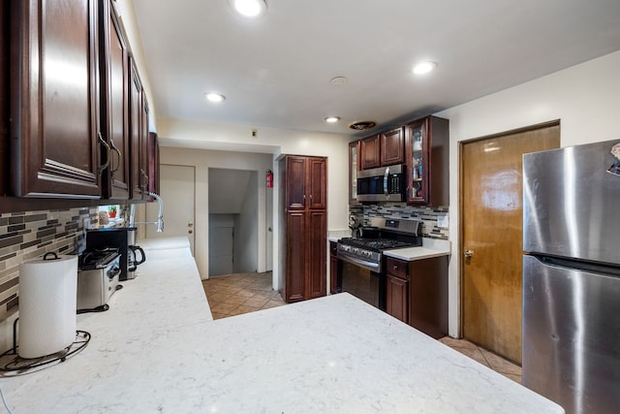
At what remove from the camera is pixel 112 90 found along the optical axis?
33.0 inches

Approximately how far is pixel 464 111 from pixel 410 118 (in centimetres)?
59

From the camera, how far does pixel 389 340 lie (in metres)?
0.93

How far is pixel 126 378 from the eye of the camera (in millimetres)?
735

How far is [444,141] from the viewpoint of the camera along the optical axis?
2.64 meters

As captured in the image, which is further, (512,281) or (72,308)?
(512,281)

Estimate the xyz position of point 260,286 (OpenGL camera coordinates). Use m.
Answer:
(-0.81, -1.29, -4.25)

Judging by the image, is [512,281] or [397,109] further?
[397,109]

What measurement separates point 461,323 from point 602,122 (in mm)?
1991

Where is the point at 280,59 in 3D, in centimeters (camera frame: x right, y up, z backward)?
(-20, 100, -178)

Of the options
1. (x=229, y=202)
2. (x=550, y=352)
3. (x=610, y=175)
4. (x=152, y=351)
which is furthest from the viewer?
(x=229, y=202)

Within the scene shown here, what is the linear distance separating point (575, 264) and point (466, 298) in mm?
1375

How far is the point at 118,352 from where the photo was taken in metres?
0.88

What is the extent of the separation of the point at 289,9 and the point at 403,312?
2514mm

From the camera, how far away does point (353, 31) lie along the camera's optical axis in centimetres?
148

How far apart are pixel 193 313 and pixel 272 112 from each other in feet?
7.27

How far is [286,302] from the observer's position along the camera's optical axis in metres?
3.54

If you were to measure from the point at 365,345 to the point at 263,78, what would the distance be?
1953 millimetres

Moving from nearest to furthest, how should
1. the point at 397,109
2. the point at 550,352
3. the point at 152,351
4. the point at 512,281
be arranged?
1. the point at 152,351
2. the point at 550,352
3. the point at 512,281
4. the point at 397,109

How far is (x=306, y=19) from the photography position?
1390 mm

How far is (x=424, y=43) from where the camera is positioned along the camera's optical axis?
1.58 meters

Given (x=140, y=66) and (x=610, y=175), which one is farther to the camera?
(x=140, y=66)

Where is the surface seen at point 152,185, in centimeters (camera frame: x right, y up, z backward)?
(-148, 20, -246)
